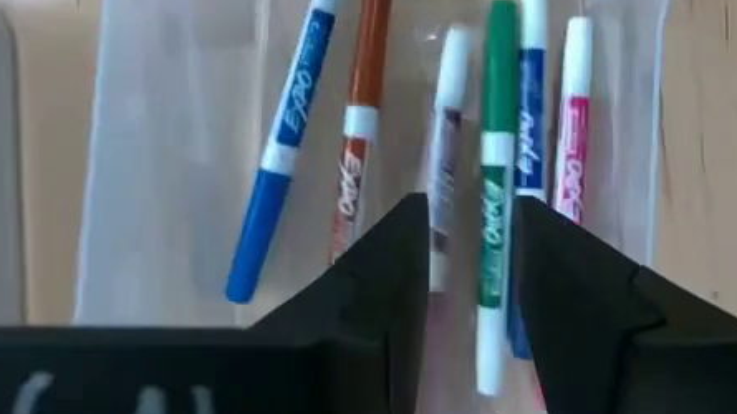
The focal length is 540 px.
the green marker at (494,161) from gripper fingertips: 3 inches
